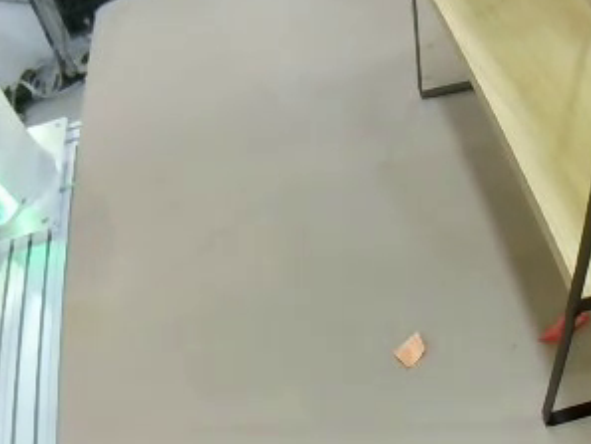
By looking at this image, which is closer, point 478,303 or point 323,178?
point 478,303

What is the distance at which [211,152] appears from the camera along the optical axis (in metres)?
0.773

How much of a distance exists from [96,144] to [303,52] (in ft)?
0.879

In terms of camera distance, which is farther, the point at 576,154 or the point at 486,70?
the point at 486,70

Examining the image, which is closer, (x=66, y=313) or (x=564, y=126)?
(x=564, y=126)

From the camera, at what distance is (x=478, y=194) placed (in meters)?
0.663

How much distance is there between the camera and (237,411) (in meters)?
0.560

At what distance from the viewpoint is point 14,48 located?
2.498 m

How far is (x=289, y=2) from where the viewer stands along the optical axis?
94.7 cm

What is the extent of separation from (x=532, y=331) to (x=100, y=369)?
0.372m

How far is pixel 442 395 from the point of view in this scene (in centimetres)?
53.4

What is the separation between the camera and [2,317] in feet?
2.851

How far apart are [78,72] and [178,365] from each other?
86.30 inches

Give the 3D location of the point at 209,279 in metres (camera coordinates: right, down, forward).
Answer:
(-0.078, 0.052, 0.655)

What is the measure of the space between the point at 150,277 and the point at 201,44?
0.377 metres

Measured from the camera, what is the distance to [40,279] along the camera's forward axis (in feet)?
2.937

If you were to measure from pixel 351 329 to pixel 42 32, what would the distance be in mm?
2253

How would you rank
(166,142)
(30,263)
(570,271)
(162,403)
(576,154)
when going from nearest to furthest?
(570,271), (576,154), (162,403), (166,142), (30,263)

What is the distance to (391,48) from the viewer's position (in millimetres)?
838

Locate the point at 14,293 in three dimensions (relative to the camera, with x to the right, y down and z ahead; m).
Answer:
(-0.367, 0.084, 0.892)

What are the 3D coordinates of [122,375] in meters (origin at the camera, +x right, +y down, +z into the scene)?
(-0.152, 0.130, 0.606)

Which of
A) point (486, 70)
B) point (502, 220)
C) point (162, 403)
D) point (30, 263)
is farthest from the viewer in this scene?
point (30, 263)

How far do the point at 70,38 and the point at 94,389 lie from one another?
2.158 metres
